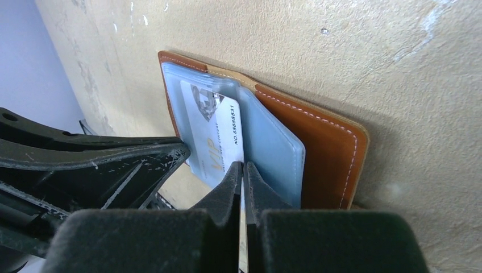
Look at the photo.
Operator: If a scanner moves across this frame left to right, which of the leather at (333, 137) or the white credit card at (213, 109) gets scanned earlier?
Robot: the white credit card
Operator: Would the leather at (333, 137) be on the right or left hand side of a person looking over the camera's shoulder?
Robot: right
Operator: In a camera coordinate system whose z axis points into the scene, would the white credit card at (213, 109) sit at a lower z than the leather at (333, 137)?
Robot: no
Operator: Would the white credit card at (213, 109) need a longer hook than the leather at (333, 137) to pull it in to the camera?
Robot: yes
